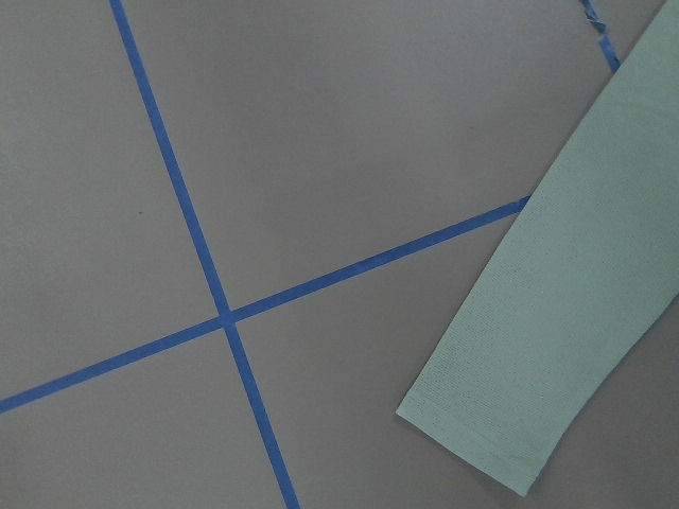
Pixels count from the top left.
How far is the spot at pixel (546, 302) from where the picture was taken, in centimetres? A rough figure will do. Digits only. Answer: 41
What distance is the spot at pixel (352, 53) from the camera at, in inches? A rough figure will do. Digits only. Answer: 17
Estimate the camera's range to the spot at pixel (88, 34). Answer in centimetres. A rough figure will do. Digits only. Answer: 45
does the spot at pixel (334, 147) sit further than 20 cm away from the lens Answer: yes
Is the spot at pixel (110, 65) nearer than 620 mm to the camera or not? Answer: yes
